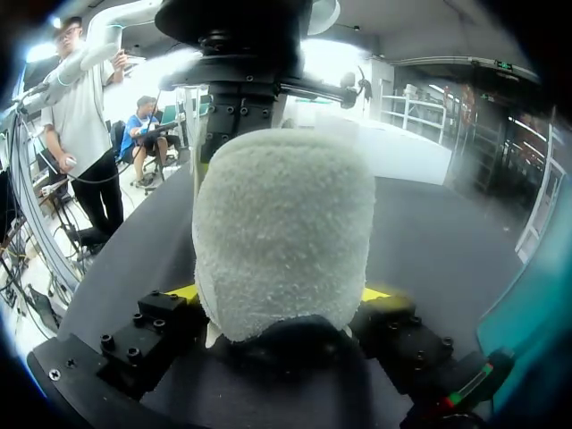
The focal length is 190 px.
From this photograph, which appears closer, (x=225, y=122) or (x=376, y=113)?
(x=225, y=122)

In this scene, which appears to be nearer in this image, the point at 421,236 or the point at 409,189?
the point at 421,236

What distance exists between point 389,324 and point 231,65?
164 mm

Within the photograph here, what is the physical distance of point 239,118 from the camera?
0.371ft

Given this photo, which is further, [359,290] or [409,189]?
[409,189]

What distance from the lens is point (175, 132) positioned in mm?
2066

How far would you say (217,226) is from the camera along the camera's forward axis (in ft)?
0.195

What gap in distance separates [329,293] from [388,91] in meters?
5.379

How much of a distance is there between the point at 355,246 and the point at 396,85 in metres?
5.536

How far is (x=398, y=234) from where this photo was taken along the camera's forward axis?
0.638ft

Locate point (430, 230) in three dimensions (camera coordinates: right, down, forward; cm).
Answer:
(20.9, 2.0, 20.1)

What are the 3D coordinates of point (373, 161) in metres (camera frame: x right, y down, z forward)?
(0.182, -0.106, 0.328)

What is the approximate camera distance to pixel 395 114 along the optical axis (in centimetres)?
329.3

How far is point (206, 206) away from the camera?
61 millimetres

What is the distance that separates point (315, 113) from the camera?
590mm

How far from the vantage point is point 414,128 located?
292.6 cm

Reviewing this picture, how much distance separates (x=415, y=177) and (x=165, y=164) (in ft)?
7.686

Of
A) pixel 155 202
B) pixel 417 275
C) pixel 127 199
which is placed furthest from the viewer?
pixel 127 199

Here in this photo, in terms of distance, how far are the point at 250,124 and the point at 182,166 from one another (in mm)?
340

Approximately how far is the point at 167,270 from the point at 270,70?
0.588ft

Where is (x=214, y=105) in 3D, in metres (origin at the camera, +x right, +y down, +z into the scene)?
(-0.045, -0.076, 0.109)

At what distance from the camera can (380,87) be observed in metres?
3.409

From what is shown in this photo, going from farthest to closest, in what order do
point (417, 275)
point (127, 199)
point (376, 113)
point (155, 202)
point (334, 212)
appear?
point (376, 113)
point (127, 199)
point (155, 202)
point (417, 275)
point (334, 212)
